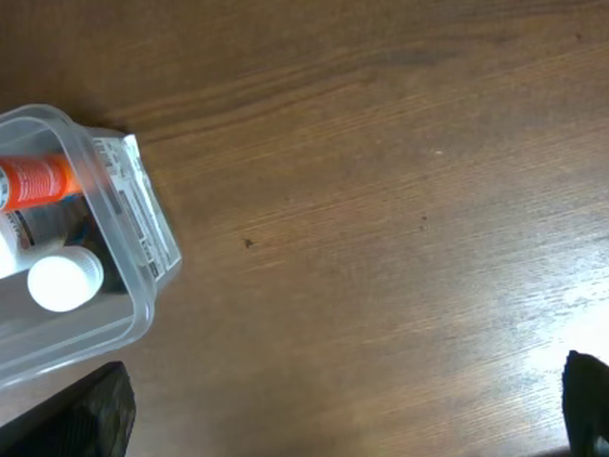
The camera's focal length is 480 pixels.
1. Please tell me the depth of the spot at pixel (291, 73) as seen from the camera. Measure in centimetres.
~32.6 centimetres.
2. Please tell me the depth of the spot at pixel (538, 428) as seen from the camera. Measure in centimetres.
~36.6 centimetres.
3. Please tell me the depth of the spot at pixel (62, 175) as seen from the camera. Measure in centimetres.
~26.8 centimetres.
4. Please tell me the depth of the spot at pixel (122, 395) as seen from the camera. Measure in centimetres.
~9.4 centimetres.
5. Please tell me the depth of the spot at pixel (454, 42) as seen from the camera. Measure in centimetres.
~31.5 centimetres.
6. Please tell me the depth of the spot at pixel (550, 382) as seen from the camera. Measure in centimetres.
~35.8 centimetres.
